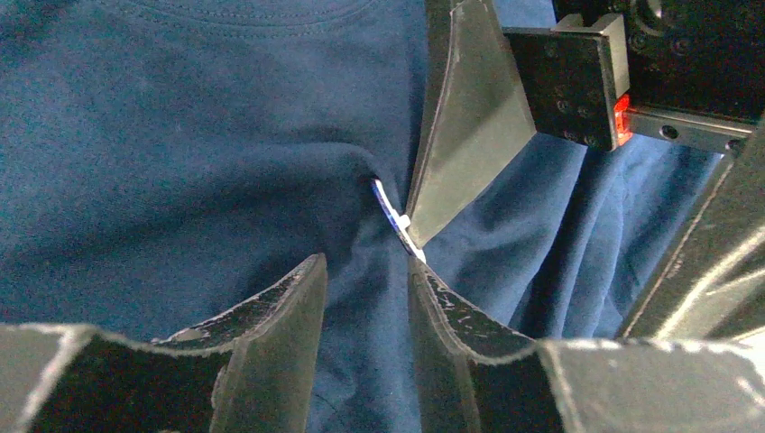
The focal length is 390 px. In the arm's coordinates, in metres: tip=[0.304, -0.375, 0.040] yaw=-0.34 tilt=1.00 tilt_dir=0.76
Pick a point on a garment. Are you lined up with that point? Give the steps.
Garment: at (208, 117)
Where the gripper would land if lowered vertically: (340, 258)
Offset right in the image ≈ -0.052 m
Offset up in the image ≈ 0.052 m
Image right, in the arm's axes = (cos(yaw), sin(yaw)) = (cos(-0.34), sin(-0.34)) = (0.943, -0.333)
Image up, in the arm's axes = (-sin(yaw), cos(yaw)) = (0.333, 0.943)
Move = offset right × image right + offset up × image up = -0.052 × (0.943, -0.333) + 0.052 × (0.333, 0.943) = (-0.032, 0.066) m
Goal = tip + move = (0.304, -0.375) + (-0.032, 0.066) = (0.272, -0.309) m
Length of the move = √((-0.032)² + 0.066²) = 0.073 m
Lined up (within 0.02 m)? 0.073 ≥ 0.02, so no
